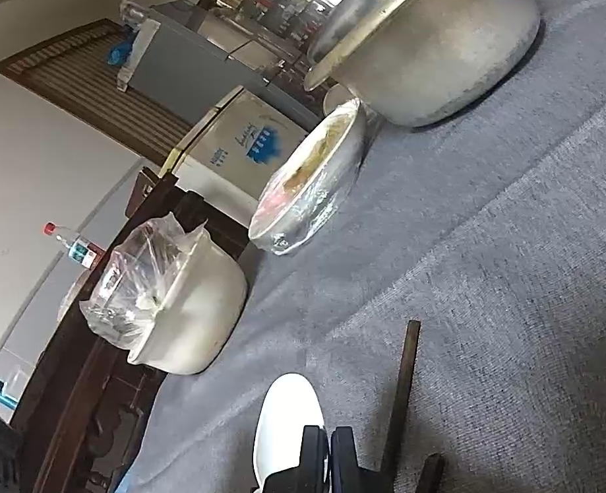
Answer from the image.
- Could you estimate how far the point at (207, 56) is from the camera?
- 255.4 cm
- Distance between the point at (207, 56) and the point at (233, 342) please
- 265.7 cm
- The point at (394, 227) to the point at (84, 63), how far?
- 336.5 cm
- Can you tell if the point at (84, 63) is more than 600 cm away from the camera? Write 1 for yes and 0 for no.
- 0
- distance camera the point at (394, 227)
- 25.9 cm
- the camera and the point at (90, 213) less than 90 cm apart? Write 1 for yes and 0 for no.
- 0
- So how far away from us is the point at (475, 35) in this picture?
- 22.7 cm
